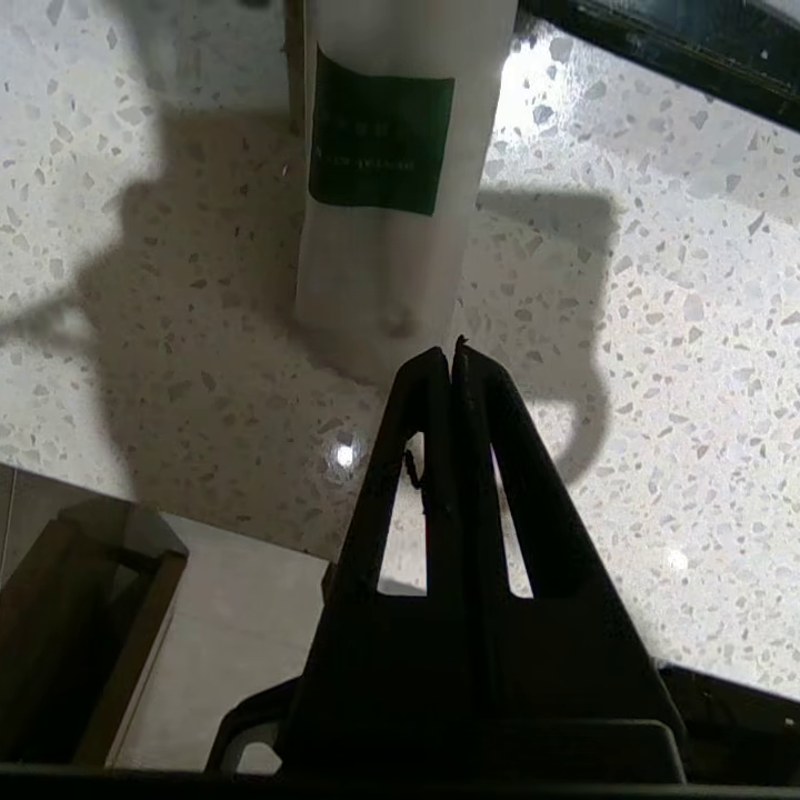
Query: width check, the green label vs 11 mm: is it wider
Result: Yes
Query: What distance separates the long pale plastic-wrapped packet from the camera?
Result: Depth: 115 mm.
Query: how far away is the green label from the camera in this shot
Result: Roughly 122 mm.
